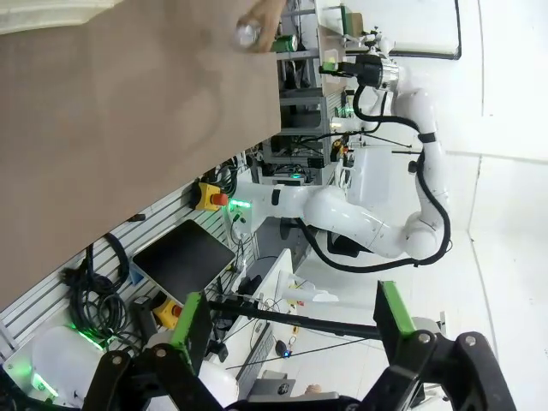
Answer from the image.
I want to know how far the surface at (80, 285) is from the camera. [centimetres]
52.5 cm
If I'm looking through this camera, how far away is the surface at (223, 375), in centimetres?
38.7 cm
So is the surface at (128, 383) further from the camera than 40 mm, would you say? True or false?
true
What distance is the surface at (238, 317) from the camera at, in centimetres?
106.2 cm
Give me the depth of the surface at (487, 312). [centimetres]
280.9 cm
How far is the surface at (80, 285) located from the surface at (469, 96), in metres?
4.720 m
